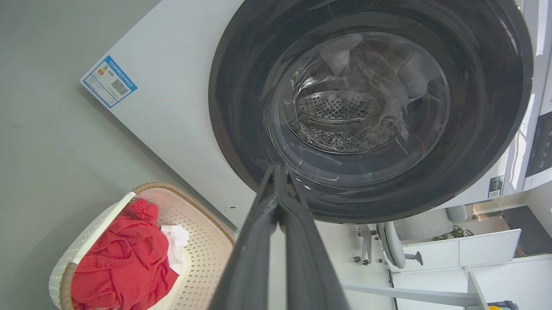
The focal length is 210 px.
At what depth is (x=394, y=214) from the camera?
1.520ft

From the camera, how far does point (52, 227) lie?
1.090 feet

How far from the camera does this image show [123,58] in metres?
0.39

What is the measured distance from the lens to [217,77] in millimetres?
346

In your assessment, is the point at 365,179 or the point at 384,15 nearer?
the point at 384,15

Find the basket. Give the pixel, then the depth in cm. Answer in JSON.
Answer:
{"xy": [203, 232], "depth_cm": 47.7}

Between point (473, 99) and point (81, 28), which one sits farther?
point (81, 28)

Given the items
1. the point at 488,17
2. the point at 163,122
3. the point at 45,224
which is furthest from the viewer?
the point at 163,122

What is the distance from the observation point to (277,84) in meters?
0.37

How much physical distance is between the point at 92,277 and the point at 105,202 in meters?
0.16

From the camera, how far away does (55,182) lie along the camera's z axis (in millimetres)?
349

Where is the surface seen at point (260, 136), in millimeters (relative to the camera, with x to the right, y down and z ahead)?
(-33, -56, 418)

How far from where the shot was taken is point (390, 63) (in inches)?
12.66

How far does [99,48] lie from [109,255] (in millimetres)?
449

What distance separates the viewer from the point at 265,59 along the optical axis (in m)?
0.33

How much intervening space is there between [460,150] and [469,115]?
0.06 m

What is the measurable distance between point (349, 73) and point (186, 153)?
39.5cm

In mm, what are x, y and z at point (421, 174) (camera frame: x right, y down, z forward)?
(280, 19, 405)
